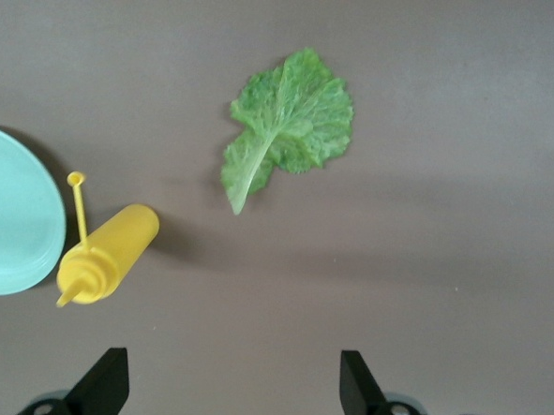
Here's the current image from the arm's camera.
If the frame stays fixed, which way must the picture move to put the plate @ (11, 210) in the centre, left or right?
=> Right
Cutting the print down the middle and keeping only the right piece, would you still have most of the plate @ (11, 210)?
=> No
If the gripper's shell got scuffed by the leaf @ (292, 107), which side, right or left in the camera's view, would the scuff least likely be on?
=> Left
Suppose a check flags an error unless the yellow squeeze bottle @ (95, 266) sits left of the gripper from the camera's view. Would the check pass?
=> Yes
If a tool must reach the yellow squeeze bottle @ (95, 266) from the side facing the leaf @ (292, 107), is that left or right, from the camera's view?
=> Right
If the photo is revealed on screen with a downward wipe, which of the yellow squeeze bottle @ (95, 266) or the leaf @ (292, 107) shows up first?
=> The leaf
